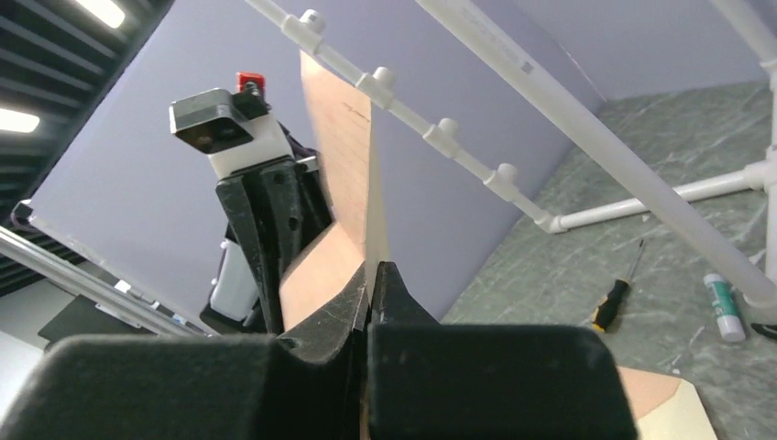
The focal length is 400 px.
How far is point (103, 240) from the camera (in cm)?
87.8
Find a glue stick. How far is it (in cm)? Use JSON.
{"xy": [729, 324], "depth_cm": 42.7}
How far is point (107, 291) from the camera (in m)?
0.822
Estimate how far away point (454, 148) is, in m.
0.725
